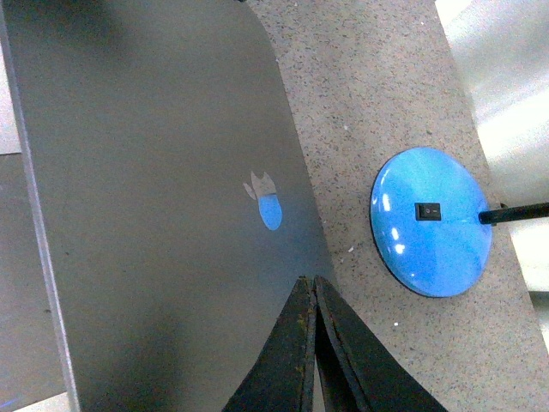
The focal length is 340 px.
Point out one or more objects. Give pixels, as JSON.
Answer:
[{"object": "logo", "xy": [264, 200]}]

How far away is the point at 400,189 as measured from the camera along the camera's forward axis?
0.291m

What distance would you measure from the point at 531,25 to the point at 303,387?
434 millimetres

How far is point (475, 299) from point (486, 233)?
0.066 m

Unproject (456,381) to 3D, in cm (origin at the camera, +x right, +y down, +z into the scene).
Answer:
(15.9, 15.0, 29.6)

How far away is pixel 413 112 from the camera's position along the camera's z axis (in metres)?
0.343

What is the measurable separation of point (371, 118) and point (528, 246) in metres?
0.218

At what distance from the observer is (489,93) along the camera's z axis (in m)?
0.390

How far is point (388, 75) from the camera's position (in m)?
0.340

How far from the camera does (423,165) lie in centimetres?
30.7

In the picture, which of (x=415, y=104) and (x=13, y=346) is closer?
(x=13, y=346)

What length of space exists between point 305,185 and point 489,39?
29.1 cm

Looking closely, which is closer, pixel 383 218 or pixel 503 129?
pixel 383 218

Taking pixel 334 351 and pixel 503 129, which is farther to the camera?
pixel 503 129

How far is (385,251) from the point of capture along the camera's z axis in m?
0.284

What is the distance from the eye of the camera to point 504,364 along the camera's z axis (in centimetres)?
32.3

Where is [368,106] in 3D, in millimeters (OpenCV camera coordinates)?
(88, -98, 320)

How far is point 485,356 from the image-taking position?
0.315 meters
